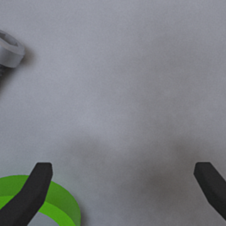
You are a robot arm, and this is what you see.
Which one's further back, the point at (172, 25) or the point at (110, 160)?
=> the point at (110, 160)
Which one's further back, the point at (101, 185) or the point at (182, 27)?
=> the point at (101, 185)
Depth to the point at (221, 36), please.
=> 15.5 centimetres
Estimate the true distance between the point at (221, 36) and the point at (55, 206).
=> 17.5 centimetres
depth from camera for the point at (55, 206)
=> 17.6 centimetres
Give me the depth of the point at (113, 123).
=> 17.6 centimetres
